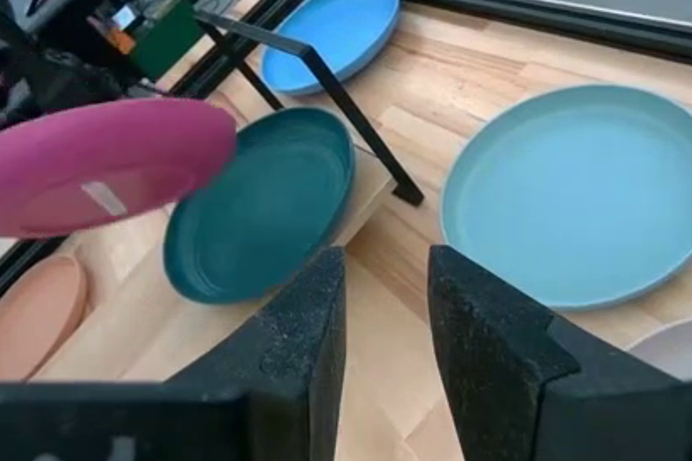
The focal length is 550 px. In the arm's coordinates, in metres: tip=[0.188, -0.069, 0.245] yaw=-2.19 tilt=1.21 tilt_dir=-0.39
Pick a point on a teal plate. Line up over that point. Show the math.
Teal plate: pixel (260, 203)
Spot straight below the gripper: below the image
Error right in the image ≈ -0.217 m
Error up in the image ≈ 0.270 m
Image right, in the arm's axes = (cos(yaw), sin(yaw)) = (cos(-2.19), sin(-2.19)) = (-0.580, -0.814)
Image up, in the arm's axes = (-sin(yaw), cos(yaw)) = (0.814, -0.580)
Move = error right · image right + error up · image up = -0.217 · (-0.580, -0.814) + 0.270 · (0.814, -0.580) = (0.346, 0.020) m
Target = tip + move = (0.188, -0.069) + (0.346, 0.020) = (0.534, -0.049) m
Length of the move = √(0.346² + 0.020²) = 0.347 m
Lined up already (within 0.02 m)? 0.347 ≥ 0.02, so no
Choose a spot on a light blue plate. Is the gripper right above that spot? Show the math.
Light blue plate: pixel (581, 195)
Spot straight below the gripper: below the image
Error right in the image ≈ 0.036 m
Error up in the image ≈ 0.203 m
Image right, in the arm's axes = (cos(yaw), sin(yaw)) = (cos(-2.19), sin(-2.19)) = (-0.580, -0.814)
Image up, in the arm's axes = (-sin(yaw), cos(yaw)) = (0.814, -0.580)
Move = error right · image right + error up · image up = 0.036 · (-0.580, -0.814) + 0.203 · (0.814, -0.580) = (0.144, -0.147) m
Target = tip + move = (0.188, -0.069) + (0.144, -0.147) = (0.332, -0.216) m
Length of the move = √(0.144² + (-0.147)²) = 0.206 m
Lined up (within 0.02 m)? 0.206 ≥ 0.02, so no
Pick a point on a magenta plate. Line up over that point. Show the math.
Magenta plate: pixel (81, 168)
Spot straight below the gripper: below the image
Error right in the image ≈ -0.193 m
Error up in the image ≈ 0.150 m
Image right, in the arm's axes = (cos(yaw), sin(yaw)) = (cos(-2.19), sin(-2.19)) = (-0.580, -0.814)
Image up, in the arm's axes = (-sin(yaw), cos(yaw)) = (0.814, -0.580)
Move = error right · image right + error up · image up = -0.193 · (-0.580, -0.814) + 0.150 · (0.814, -0.580) = (0.234, 0.070) m
Target = tip + move = (0.188, -0.069) + (0.234, 0.070) = (0.422, 0.001) m
Length of the move = √(0.234² + 0.070²) = 0.244 m
Lined up already (within 0.02 m)? 0.244 ≥ 0.02, so no
